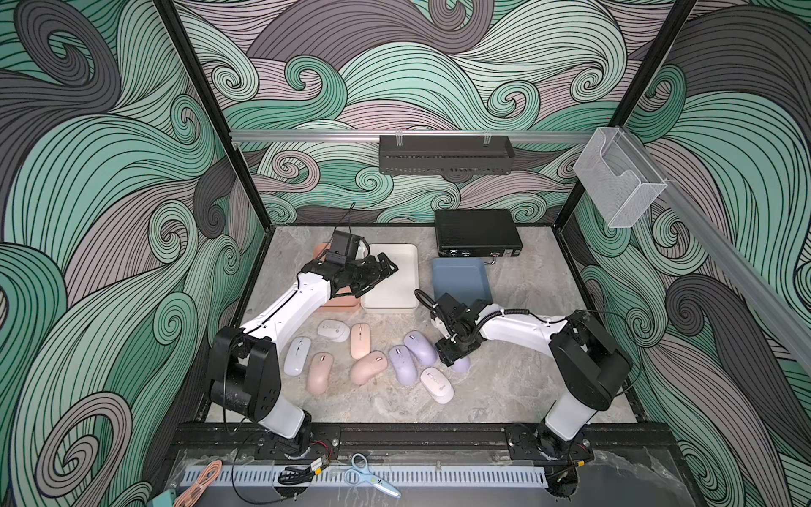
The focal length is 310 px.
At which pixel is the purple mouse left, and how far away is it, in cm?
(406, 372), 84.3 cm
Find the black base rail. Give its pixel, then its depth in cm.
(418, 441), 76.4 cm
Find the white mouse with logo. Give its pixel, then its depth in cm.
(435, 382), 82.1 cm
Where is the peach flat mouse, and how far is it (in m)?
(360, 332), 0.920 m
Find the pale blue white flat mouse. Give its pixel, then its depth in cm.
(294, 363), 87.1 cm
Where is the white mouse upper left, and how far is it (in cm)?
(336, 331), 91.4 cm
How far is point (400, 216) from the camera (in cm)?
125.6
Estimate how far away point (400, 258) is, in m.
1.138
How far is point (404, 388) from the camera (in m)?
0.836
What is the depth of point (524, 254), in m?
1.137
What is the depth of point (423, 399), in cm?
82.0
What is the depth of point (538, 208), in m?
1.238
